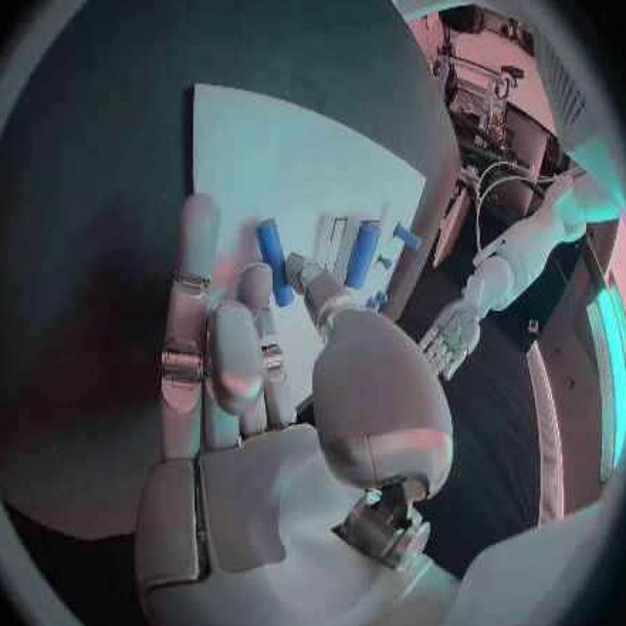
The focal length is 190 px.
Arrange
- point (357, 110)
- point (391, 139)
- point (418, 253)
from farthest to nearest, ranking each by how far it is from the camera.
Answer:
point (418, 253) > point (391, 139) > point (357, 110)

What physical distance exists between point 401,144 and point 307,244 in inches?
6.97

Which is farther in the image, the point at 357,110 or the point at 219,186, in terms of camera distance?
the point at 357,110

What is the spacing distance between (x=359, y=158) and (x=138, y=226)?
7.43 inches

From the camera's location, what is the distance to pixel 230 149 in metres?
0.088

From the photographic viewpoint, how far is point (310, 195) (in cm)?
14.6

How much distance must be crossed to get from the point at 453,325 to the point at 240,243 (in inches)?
17.40

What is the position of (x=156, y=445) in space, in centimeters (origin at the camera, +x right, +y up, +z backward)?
(-17.2, -11.9, -14.5)

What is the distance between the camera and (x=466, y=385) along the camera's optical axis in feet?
4.231

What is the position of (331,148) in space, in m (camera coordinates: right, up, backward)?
(0.017, 0.109, -0.135)

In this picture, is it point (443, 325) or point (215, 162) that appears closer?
point (215, 162)

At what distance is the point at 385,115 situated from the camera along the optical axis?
0.156m

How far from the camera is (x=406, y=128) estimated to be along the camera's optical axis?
0.190 meters

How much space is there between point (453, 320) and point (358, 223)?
0.339 m

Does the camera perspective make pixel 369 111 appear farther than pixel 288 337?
No

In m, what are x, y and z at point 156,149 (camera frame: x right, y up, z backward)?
(-0.078, 0.068, -0.062)

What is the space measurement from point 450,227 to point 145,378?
1807 mm

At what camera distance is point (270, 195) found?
0.122 metres

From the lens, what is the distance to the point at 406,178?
0.813 feet

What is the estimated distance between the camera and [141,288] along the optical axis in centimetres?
8.7

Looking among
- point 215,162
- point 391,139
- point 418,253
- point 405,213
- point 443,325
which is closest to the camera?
point 215,162

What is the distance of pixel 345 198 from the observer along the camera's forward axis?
0.578 ft
